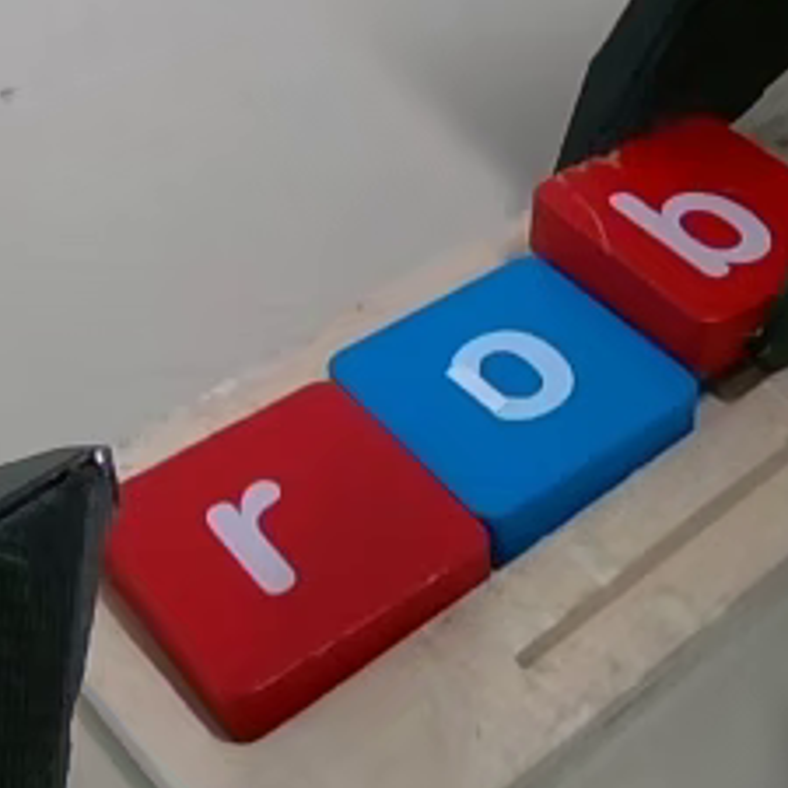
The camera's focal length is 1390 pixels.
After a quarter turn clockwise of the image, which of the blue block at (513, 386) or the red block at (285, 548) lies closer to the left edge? The red block.
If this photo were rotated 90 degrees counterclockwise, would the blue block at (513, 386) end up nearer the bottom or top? Top.
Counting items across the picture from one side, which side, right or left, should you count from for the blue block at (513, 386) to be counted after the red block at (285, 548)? Left.
